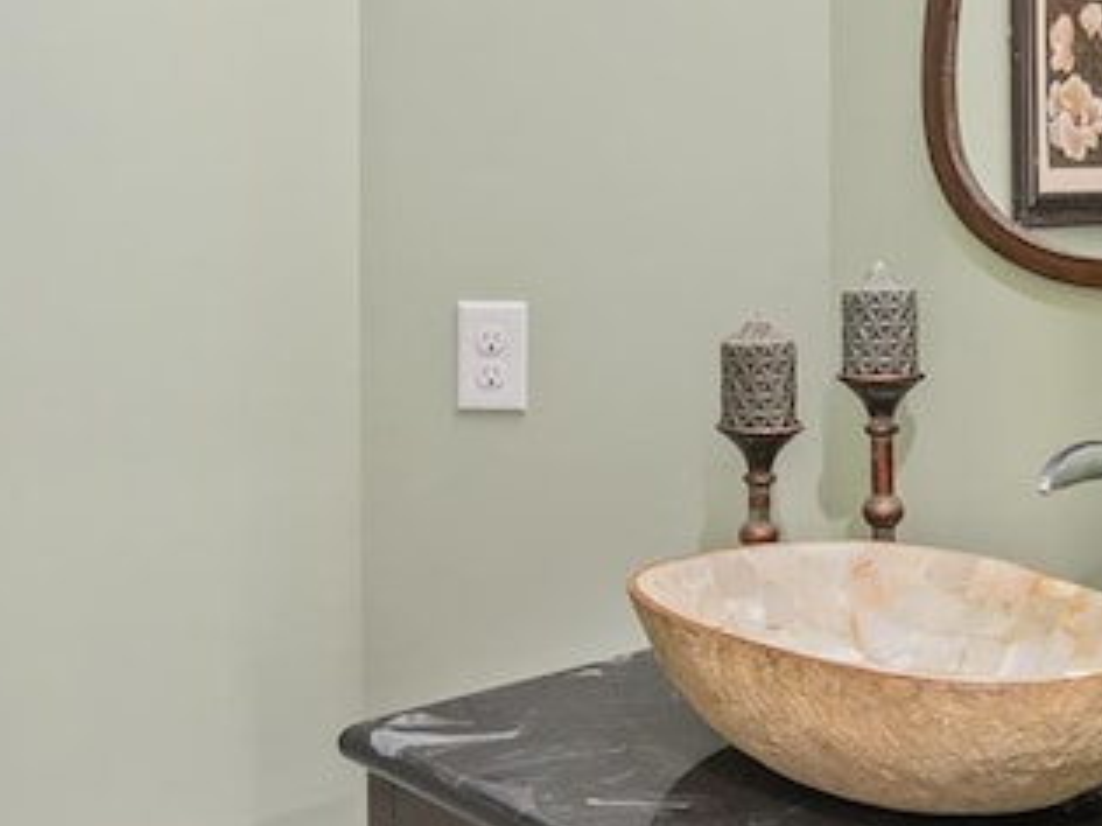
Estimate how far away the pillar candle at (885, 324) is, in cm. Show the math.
Edges: (880, 274), (880, 387)
Real span ≈ 11.3 cm
Span in the image = 387 - 274 = 113 px
Focal length ≈ 1560 px
Distance = focal length * real span / span in the image = 1560 * 11.3 / 113 = 156.0 cm
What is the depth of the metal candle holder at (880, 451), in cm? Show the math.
Edges: (880, 381), (880, 542)
Real span ≈ 16.2 cm
Span in the image = 542 - 381 = 161 px
Distance = focal length * real span / span in the image = 1560 * 16.2 / 161 = 157.0 cm
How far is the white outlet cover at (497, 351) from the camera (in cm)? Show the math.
Edges: (492, 300), (492, 415)
Real span ≈ 12.7 cm
Span in the image = 415 - 300 = 115 px
Distance = focal length * real span / span in the image = 1560 * 12.7 / 115 = 172.3 cm
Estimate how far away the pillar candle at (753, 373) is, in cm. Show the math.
Edges: (757, 322), (757, 437)
Real span ≈ 11.7 cm
Span in the image = 437 - 322 = 115 px
Distance = focal length * real span / span in the image = 1560 * 11.7 / 115 = 158.7 cm
